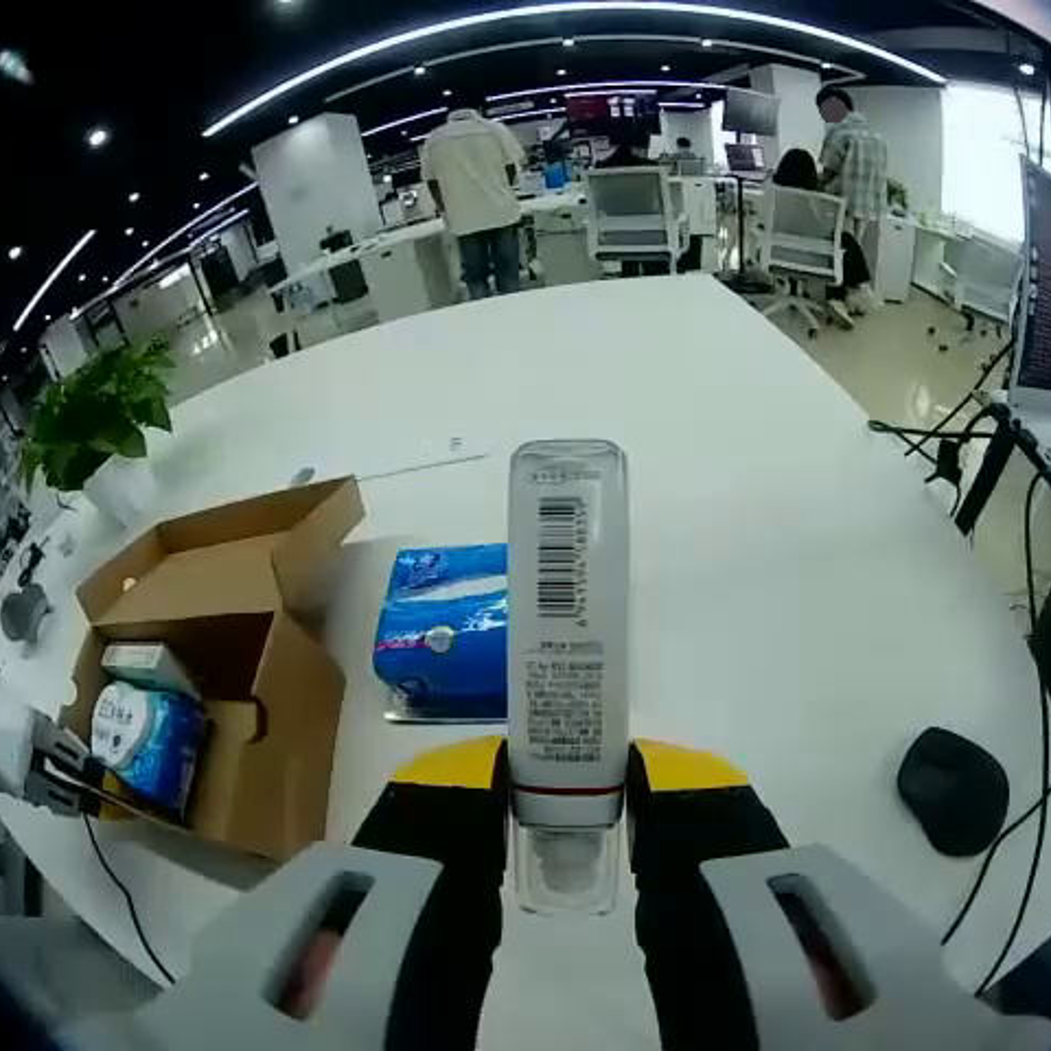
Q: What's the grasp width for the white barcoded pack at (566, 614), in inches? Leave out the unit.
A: 1.1
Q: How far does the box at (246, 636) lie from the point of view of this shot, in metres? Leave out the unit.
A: 0.265
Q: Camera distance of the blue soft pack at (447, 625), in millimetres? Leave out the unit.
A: 259
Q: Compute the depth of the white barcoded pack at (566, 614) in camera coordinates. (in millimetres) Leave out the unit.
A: 100
